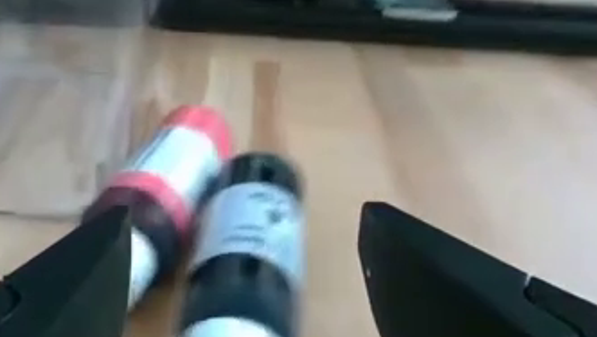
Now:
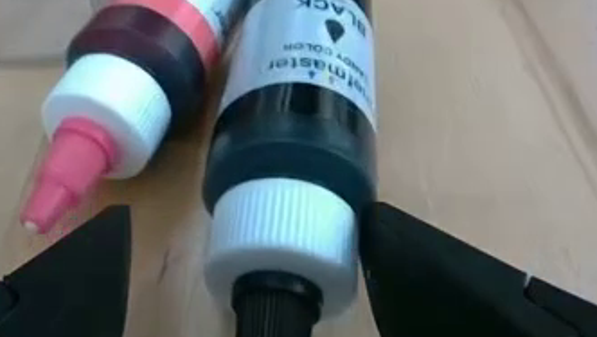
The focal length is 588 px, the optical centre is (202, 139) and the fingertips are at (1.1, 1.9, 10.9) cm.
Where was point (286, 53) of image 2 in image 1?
[239, 231]
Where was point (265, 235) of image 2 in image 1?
out of view
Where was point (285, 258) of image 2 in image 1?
out of view
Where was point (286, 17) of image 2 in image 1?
[240, 204]
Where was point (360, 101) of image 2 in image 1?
[288, 268]
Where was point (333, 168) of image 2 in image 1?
[267, 313]
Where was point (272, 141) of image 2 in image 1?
[227, 292]
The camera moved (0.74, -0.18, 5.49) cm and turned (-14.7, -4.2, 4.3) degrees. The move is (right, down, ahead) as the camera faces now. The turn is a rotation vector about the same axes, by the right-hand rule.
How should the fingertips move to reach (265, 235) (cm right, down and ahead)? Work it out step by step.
In image 1: out of view, so can't triangulate
Estimated depth ≈ 9.7 cm
Right of the camera = (x − centre x) × depth / focal length = (265 − 202) × 9.7 / 588 = 1.0 cm
Down from the camera = (y − centre y) × depth / focal length = (235 − 139) × 9.7 / 588 = 1.6 cm
Offset = (right, down, depth) − fingertips = (1.0, 1.6, 9.7) − (1.1, 1.9, 10.9) = (-0.1, -0.3, -1.2) cm
Would the fingertips close on that exact spot? yes
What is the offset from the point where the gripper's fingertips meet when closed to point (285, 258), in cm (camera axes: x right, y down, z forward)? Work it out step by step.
In image 1: out of view, so can't triangulate
Estimated depth ≈ 9.6 cm
Right of the camera = (x − centre x) × depth / focal length = (285 − 202) × 9.6 / 588 = 1.4 cm
Down from the camera = (y − centre y) × depth / focal length = (258 − 139) × 9.6 / 588 = 1.9 cm
Offset = (right, down, depth) − fingertips = (1.4, 1.9, 9.6) − (1.1, 1.9, 10.9) = (0.3, 0.0, -1.3) cm
Would the fingertips close on that exact spot? yes
